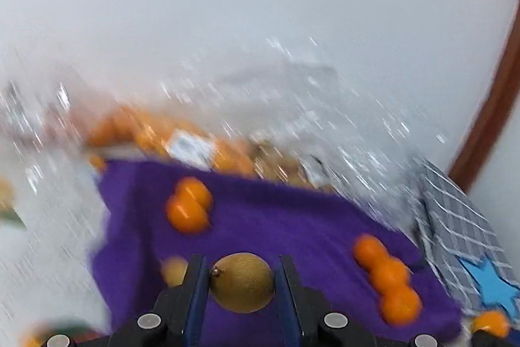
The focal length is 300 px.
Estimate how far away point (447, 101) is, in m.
0.542
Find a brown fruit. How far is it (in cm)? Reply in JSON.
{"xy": [242, 282], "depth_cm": 11.2}
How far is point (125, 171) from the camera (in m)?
0.289
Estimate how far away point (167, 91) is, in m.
0.407
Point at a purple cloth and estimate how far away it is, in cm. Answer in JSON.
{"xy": [285, 233], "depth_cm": 33.4}
